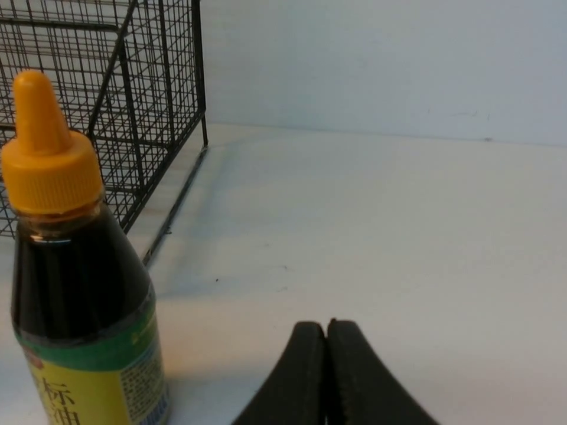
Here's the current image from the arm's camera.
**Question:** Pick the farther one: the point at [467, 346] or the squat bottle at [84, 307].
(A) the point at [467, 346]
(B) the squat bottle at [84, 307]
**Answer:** (A) the point at [467, 346]

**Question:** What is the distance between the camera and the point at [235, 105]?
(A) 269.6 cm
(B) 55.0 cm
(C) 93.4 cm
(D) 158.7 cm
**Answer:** (B) 55.0 cm

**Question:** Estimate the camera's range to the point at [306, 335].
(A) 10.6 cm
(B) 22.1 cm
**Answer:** (A) 10.6 cm

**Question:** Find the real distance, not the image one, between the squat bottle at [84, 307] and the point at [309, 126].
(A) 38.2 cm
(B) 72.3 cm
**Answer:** (A) 38.2 cm

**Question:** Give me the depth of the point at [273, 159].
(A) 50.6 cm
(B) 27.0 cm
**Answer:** (A) 50.6 cm

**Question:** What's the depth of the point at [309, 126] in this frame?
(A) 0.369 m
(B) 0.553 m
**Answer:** (B) 0.553 m

